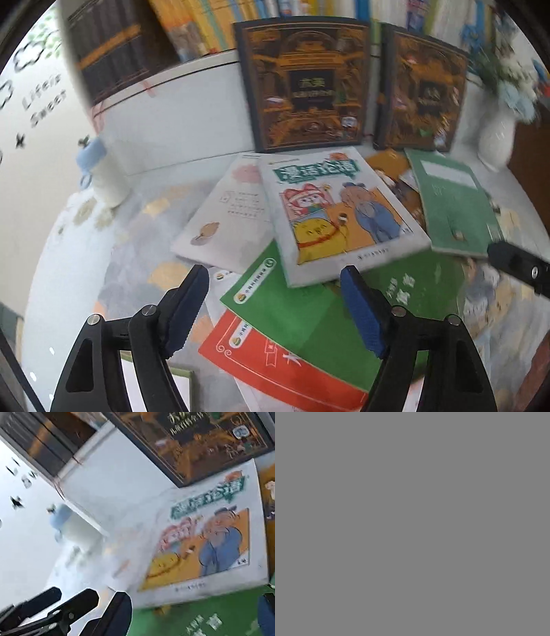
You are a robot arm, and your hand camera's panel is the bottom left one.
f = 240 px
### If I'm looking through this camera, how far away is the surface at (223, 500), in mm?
around 298 mm

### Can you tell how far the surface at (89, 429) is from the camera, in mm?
around 518 mm

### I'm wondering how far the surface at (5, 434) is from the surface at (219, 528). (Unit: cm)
around 61.2 cm

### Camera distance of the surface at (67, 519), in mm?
around 583 mm

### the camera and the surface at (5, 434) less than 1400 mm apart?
yes

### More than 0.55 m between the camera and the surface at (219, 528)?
no

